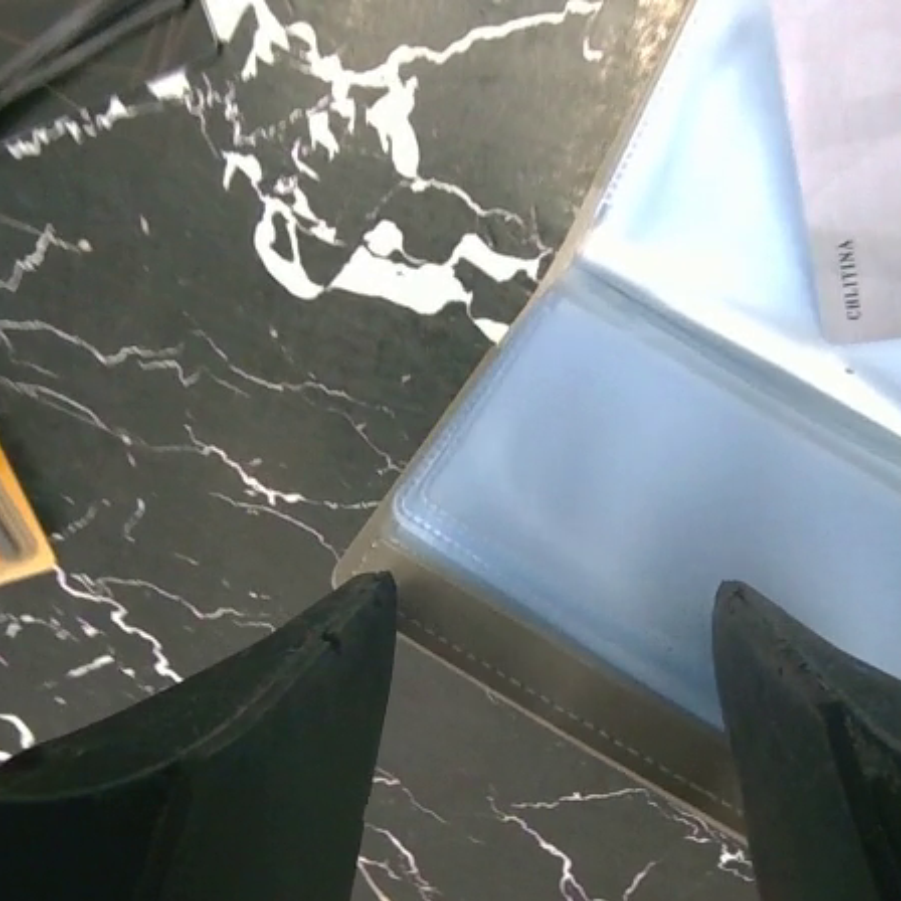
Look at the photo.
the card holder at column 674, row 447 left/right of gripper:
right
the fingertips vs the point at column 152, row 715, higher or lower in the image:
higher
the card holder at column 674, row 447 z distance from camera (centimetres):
16
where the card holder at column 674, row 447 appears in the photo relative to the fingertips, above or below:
above
